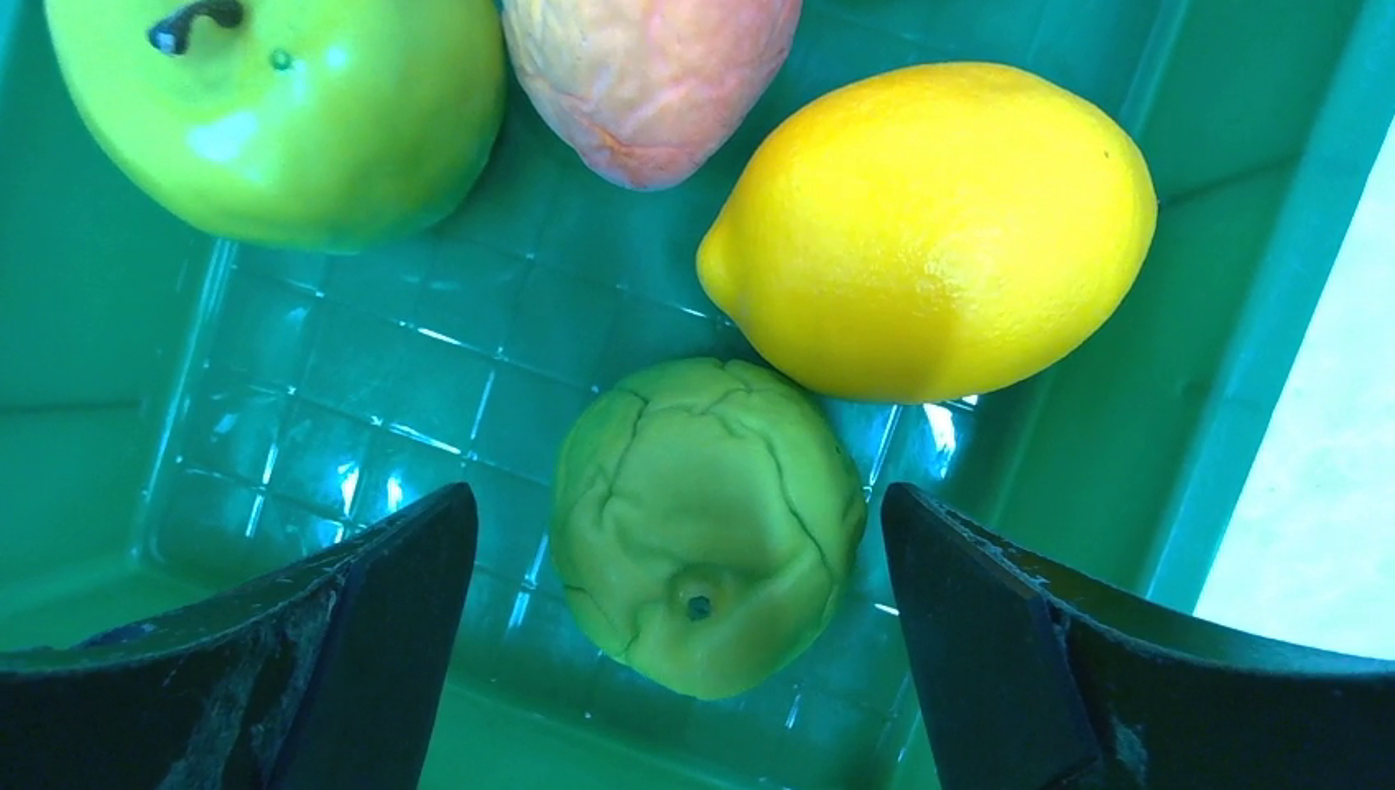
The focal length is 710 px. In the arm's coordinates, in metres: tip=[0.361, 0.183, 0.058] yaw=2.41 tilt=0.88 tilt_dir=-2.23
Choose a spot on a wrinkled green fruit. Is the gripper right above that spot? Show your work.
Wrinkled green fruit: at (706, 519)
Going straight down, the gripper lands at: (679, 497)
Offset right in the image ≈ 0.008 m
Offset up in the image ≈ -0.001 m
Image right, in the arm's axes = (cos(yaw), sin(yaw)) = (cos(2.41), sin(2.41)) = (-0.744, 0.668)
Image up, in the arm's axes = (-sin(yaw), cos(yaw)) = (-0.668, -0.744)
Move = offset right × image right + offset up × image up = 0.008 × (-0.744, 0.668) + (-0.001) × (-0.668, -0.744) = (-0.005, 0.006) m
New position = tip + move = (0.361, 0.183) + (-0.005, 0.006) = (0.356, 0.189) m
Distance to move = √((-0.005)² + 0.006²) = 0.008 m
Lined up (within 0.02 m)? 0.008 < 0.02, so yes
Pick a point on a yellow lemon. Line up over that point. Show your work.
Yellow lemon: at (930, 224)
Going straight down, the gripper lands at: (679, 497)
Offset right in the image ≈ 0.046 m
Offset up in the image ≈ 0.049 m
Image right, in the arm's axes = (cos(yaw), sin(yaw)) = (cos(2.41), sin(2.41)) = (-0.744, 0.668)
Image up, in the arm's axes = (-sin(yaw), cos(yaw)) = (-0.668, -0.744)
Move = offset right × image right + offset up × image up = 0.046 × (-0.744, 0.668) + 0.049 × (-0.668, -0.744) = (-0.067, -0.006) m
New position = tip + move = (0.361, 0.183) + (-0.067, -0.006) = (0.294, 0.177) m
Distance to move = √((-0.067)² + (-0.006)²) = 0.067 m
Lined up before moving (within 0.02 m)? 0.067 ≥ 0.02, so no
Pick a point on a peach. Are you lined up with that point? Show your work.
Peach: at (652, 73)
Going straight down, the gripper lands at: (679, 497)
Offset right in the image ≈ -0.002 m
Offset up in the image ≈ 0.079 m
Image right, in the arm's axes = (cos(yaw), sin(yaw)) = (cos(2.41), sin(2.41)) = (-0.744, 0.668)
Image up, in the arm's axes = (-sin(yaw), cos(yaw)) = (-0.668, -0.744)
Move = offset right × image right + offset up × image up = -0.002 × (-0.744, 0.668) + 0.079 × (-0.668, -0.744) = (-0.051, -0.060) m
New position = tip + move = (0.361, 0.183) + (-0.051, -0.060) = (0.310, 0.123) m
Distance to move = √((-0.051)² + (-0.060)²) = 0.079 m
Lined up (within 0.02 m)? 0.079 ≥ 0.02, so no
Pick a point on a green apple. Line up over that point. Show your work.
Green apple: at (282, 107)
Going straight down, the gripper lands at: (679, 497)
Offset right in the image ≈ -0.062 m
Offset up in the image ≈ 0.068 m
Image right, in the arm's axes = (cos(yaw), sin(yaw)) = (cos(2.41), sin(2.41)) = (-0.744, 0.668)
Image up, in the arm's axes = (-sin(yaw), cos(yaw)) = (-0.668, -0.744)
Move = offset right × image right + offset up × image up = -0.062 × (-0.744, 0.668) + 0.068 × (-0.668, -0.744) = (0.001, -0.092) m
New position = tip + move = (0.361, 0.183) + (0.001, -0.092) = (0.362, 0.091) m
Distance to move = √(0.001² + (-0.092)²) = 0.092 m
Lined up before moving (within 0.02 m)? 0.092 ≥ 0.02, so no
